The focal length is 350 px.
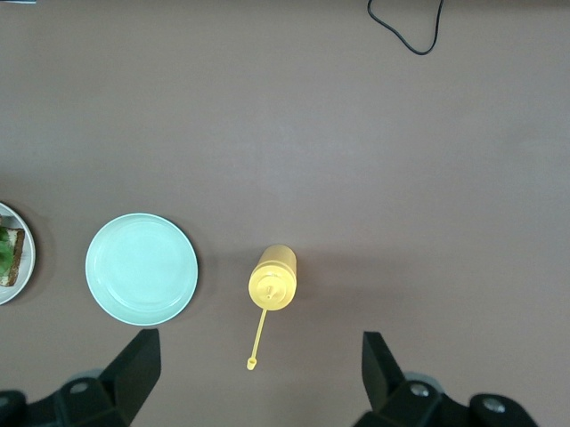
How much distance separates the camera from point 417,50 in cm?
58.5

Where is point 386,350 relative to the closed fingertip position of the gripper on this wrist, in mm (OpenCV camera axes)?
(48, -9, -36)

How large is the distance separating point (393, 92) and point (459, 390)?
54.7cm

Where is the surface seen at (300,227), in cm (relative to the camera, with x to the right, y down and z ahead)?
(2.4, 2.2, 61.0)

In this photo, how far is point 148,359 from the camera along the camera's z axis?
0.138 meters

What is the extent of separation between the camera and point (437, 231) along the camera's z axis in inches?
23.74

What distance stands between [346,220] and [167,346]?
40.1 cm

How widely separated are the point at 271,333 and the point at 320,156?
0.329 meters

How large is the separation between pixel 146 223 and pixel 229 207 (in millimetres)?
149

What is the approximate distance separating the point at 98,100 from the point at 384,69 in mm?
504

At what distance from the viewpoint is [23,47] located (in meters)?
0.605

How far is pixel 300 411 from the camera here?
0.632 metres

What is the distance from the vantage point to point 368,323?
0.617 m

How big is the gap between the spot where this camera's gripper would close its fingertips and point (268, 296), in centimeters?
28.2

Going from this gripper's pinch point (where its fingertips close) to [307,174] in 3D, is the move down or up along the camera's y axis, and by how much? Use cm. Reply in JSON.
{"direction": "up", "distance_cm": 13.0}

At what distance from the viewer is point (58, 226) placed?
623 millimetres

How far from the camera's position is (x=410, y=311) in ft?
2.012

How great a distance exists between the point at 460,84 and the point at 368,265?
0.350 meters

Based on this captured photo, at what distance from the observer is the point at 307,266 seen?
2.013ft

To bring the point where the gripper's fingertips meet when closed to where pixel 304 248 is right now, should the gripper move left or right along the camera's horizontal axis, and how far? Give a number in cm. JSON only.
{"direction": "right", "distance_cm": 4.1}

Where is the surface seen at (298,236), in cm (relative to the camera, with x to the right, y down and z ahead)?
(2.0, 3.7, 61.1)

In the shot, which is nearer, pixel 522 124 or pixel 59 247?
pixel 522 124

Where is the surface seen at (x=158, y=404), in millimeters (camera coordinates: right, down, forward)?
(-240, 355, 639)
